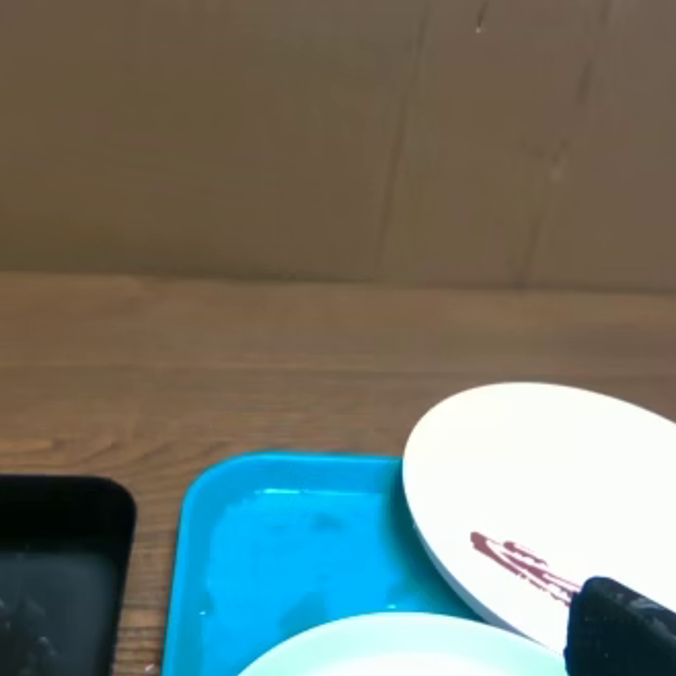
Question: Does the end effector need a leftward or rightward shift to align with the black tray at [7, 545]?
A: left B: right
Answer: A

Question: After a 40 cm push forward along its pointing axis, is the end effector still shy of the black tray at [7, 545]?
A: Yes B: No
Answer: B

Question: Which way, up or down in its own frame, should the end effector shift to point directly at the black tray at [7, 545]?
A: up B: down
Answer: B

